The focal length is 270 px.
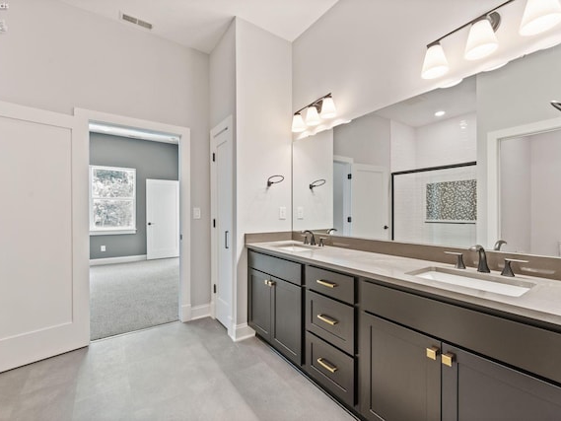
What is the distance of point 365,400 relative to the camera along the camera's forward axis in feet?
4.72

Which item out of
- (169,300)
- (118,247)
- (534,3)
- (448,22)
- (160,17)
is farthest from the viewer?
(118,247)

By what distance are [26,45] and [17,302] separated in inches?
82.8

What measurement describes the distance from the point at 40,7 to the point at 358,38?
2702 mm

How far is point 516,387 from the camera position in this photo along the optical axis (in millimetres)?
908

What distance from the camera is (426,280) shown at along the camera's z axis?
4.05 feet

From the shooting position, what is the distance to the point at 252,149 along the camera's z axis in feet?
8.64

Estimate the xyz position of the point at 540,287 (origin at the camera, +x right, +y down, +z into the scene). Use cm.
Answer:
(112, 33, 112)

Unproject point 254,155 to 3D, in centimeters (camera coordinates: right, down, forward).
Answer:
(-25, -55, 265)

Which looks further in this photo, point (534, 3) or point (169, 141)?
point (169, 141)

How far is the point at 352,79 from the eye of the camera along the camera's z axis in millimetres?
2268

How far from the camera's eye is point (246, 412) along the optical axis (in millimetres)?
1620

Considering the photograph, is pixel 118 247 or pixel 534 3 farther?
pixel 118 247

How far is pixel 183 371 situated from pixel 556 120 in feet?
9.05

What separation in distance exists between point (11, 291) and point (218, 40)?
3.01m

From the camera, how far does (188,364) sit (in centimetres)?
215

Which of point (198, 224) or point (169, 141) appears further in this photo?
point (169, 141)

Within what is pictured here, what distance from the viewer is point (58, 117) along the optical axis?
2345 millimetres

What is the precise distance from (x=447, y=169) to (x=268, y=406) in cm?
188

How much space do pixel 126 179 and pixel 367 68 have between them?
593 cm

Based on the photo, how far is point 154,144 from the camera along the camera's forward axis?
21.4ft

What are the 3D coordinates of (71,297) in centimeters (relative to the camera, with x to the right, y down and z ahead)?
(-186, 77, 241)

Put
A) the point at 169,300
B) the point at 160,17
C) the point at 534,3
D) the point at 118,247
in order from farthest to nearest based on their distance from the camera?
the point at 118,247 → the point at 169,300 → the point at 160,17 → the point at 534,3
